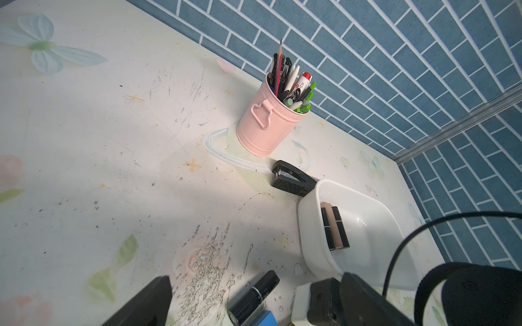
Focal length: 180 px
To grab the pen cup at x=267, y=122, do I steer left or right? right
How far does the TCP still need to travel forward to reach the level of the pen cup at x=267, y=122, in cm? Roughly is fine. 25
